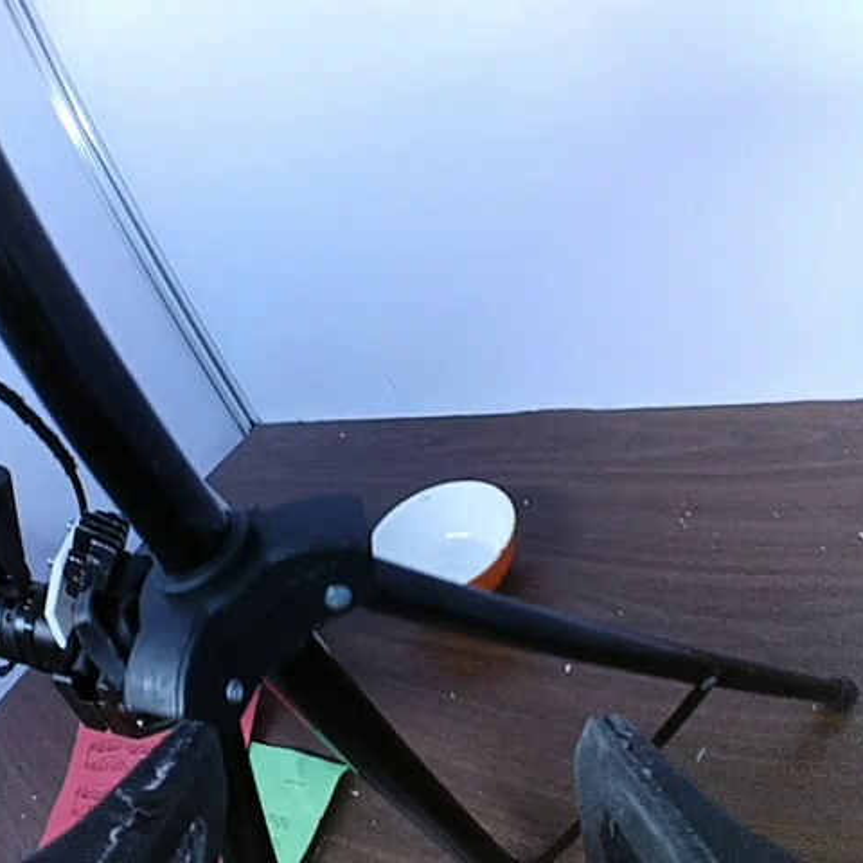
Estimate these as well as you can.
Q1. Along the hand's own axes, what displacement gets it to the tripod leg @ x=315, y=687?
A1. Left by 0.020 meters / down by 0.029 meters / forward by 0.042 meters.

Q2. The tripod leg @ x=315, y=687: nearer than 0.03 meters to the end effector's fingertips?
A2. No.

